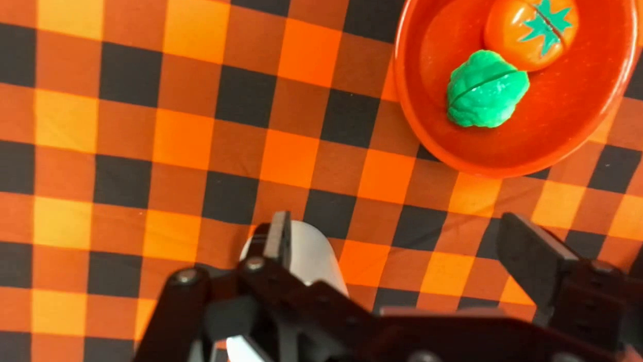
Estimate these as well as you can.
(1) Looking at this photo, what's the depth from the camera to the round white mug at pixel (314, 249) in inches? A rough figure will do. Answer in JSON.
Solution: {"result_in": 11}
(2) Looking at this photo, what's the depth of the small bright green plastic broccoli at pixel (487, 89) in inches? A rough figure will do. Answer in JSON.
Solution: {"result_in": 10}
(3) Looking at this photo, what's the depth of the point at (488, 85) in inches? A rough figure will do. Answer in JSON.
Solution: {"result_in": 10}
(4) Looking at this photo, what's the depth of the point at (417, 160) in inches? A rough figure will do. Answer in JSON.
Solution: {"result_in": 13}
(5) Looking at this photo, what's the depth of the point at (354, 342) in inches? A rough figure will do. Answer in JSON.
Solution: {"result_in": 3}
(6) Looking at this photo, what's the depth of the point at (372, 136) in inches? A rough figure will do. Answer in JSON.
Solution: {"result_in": 12}
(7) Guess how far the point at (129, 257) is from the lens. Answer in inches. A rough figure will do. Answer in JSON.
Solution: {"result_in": 12}
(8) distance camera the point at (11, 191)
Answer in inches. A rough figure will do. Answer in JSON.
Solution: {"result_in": 11}
